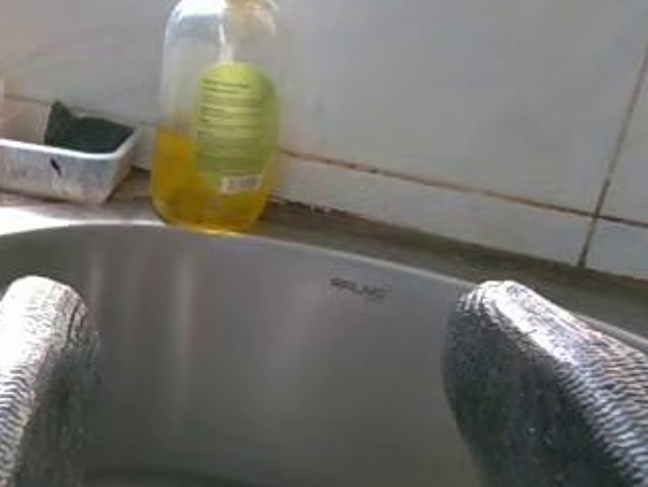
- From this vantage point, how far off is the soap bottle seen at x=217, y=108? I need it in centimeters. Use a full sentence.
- The soap bottle seen at x=217, y=108 appears at a camera distance of 43.5 cm.
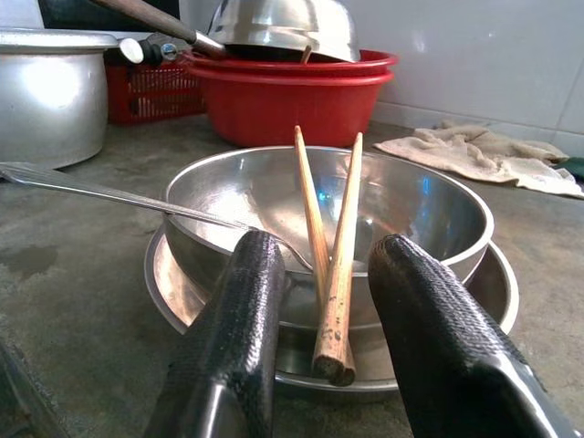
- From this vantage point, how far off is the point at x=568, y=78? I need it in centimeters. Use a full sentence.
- The point at x=568, y=78 appears at a camera distance of 46.1 cm.
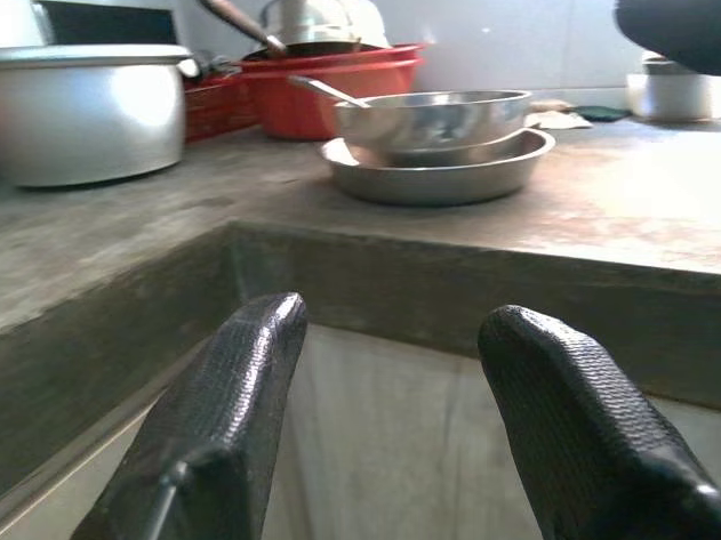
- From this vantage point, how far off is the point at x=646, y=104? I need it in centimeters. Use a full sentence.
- The point at x=646, y=104 appears at a camera distance of 58.4 cm.
